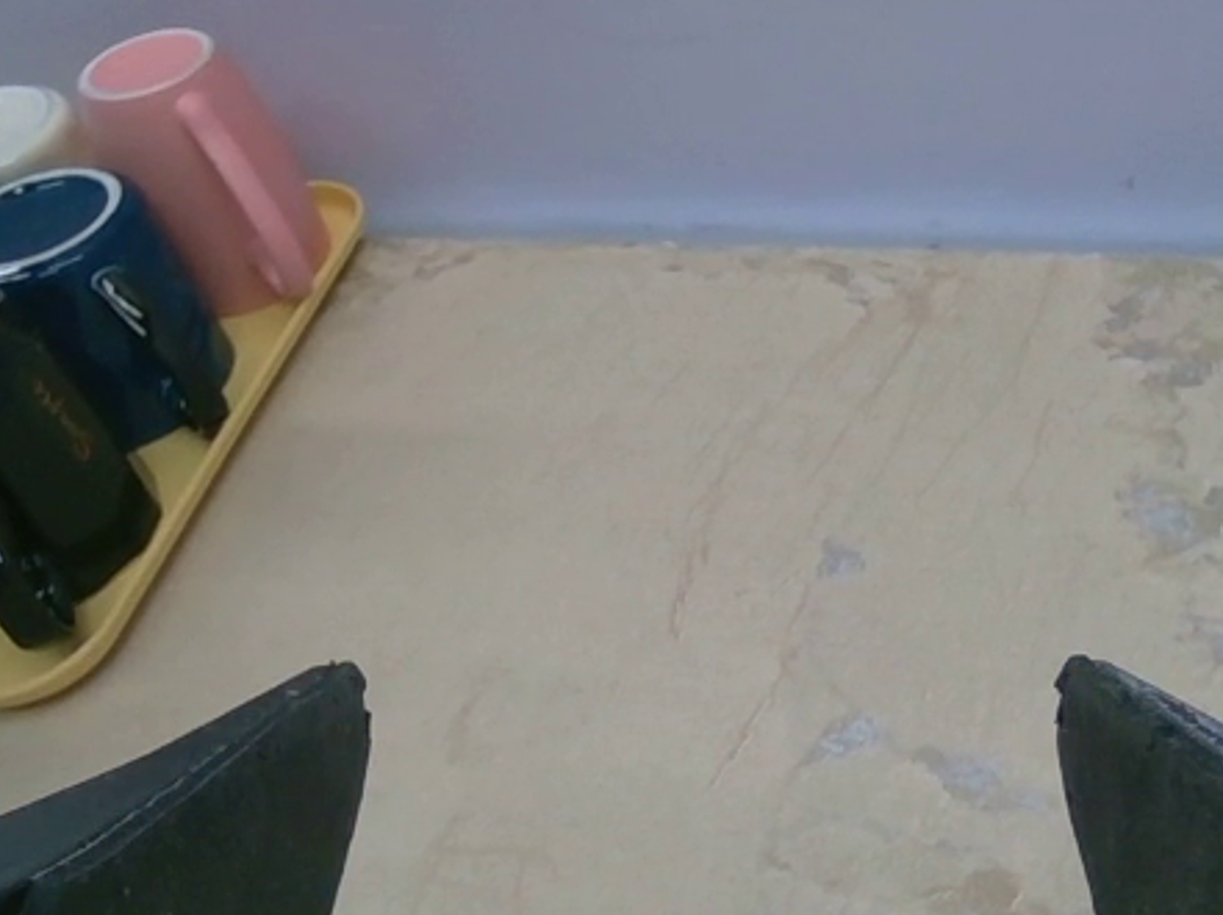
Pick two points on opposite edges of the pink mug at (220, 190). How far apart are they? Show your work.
Real size ≈ 12.4 cm
Endpoints: (122, 43), (293, 299)
Apparent size = √((293 − 122)² + (299 − 43)²) = 308 px
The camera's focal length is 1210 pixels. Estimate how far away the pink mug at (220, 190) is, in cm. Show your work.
Distance from the camera = focal length × real size ÷ apparent size = 1210 × 12.4 ÷ 308 = 48.7 cm
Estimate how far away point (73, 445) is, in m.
0.421
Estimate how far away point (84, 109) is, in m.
0.494
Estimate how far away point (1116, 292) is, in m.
0.488
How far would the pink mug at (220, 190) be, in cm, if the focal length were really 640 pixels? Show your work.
Distance from the camera = focal length × real size ÷ apparent size = 640 × 12.4 ÷ 308 = 25.8 cm
